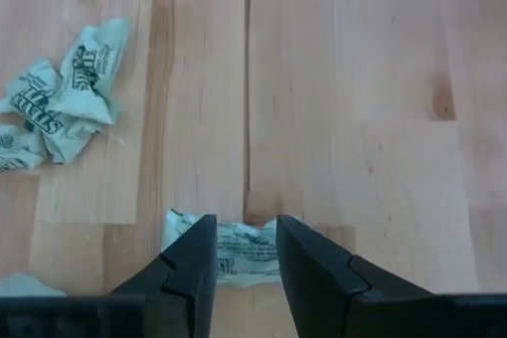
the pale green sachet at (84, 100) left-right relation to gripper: left
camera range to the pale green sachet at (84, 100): 127 millimeters
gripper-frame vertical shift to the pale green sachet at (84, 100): up: 39 millimeters
